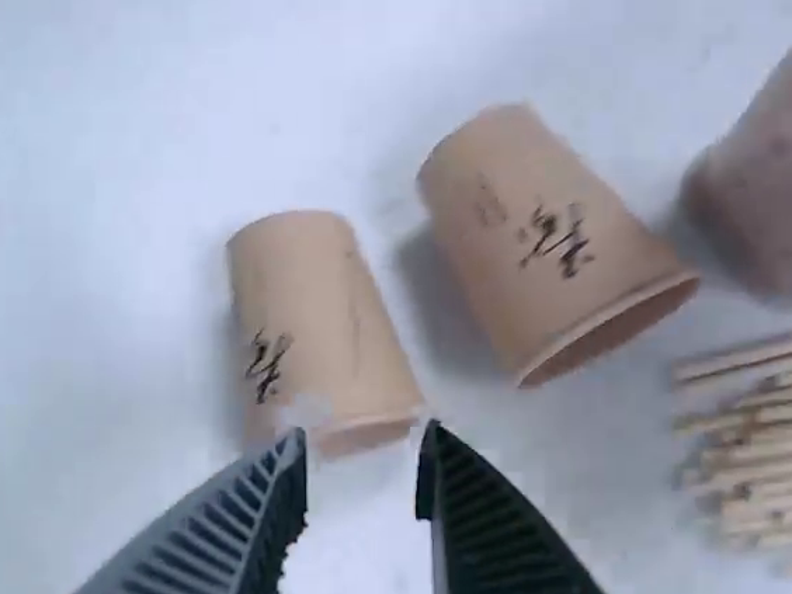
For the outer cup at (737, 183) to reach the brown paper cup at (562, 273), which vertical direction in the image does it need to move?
Down.
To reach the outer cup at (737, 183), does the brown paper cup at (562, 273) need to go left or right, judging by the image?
Right.
